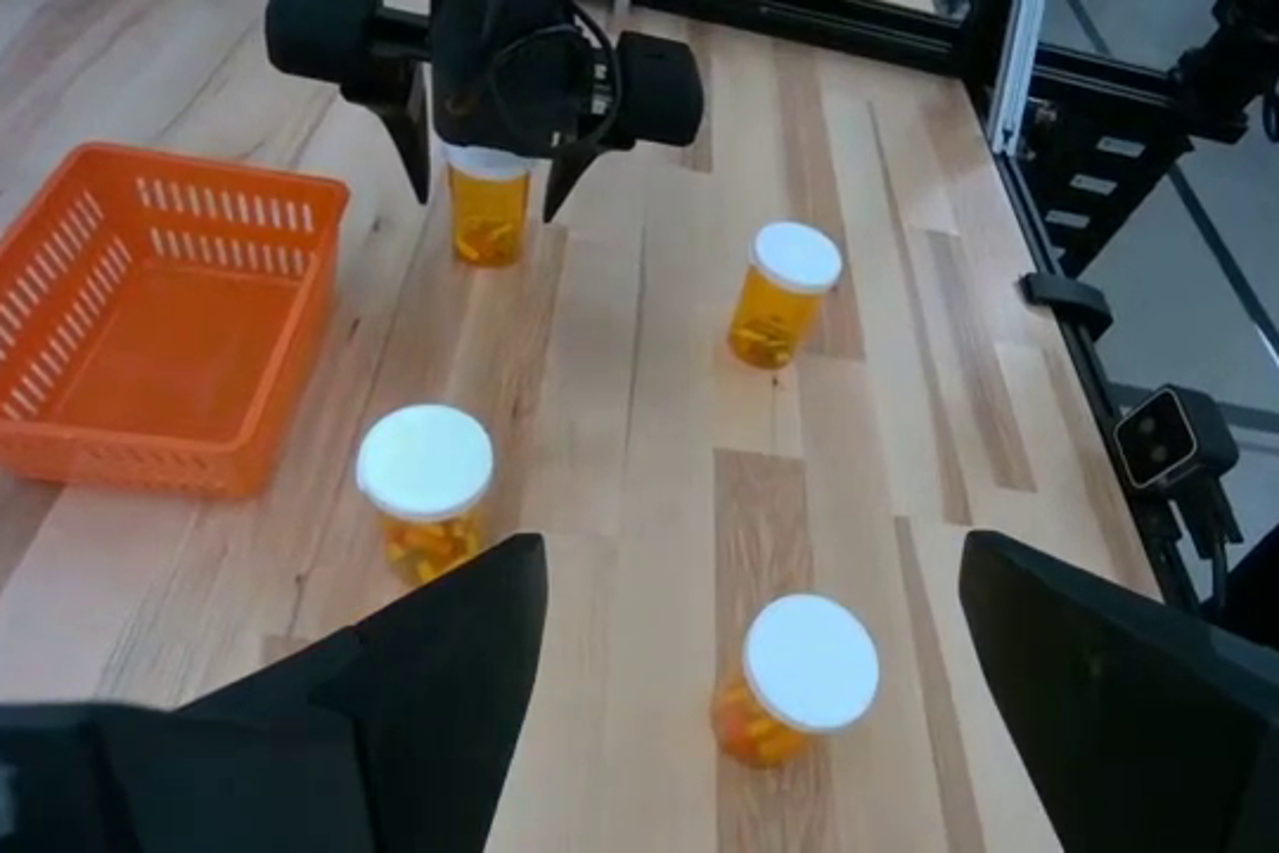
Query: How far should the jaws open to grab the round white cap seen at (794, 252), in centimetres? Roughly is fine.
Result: approximately 4 centimetres
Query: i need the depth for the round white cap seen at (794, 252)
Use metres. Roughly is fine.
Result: approximately 0.38 metres
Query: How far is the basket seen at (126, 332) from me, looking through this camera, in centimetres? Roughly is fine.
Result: approximately 34 centimetres
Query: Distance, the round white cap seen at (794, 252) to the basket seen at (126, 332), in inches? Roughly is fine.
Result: approximately 12 inches
